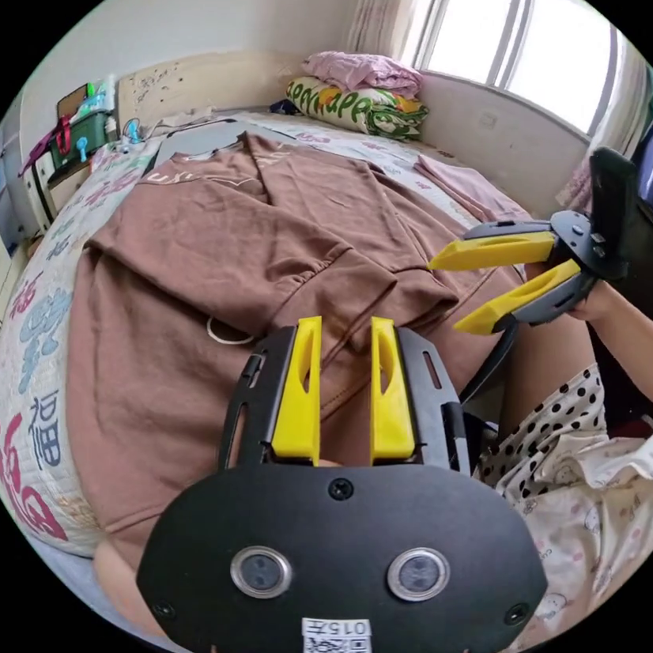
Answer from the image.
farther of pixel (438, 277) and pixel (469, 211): pixel (469, 211)
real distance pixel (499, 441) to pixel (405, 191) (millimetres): 648
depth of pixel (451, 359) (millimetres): 229
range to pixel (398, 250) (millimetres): 331
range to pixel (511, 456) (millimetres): 290
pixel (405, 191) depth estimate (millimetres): 485
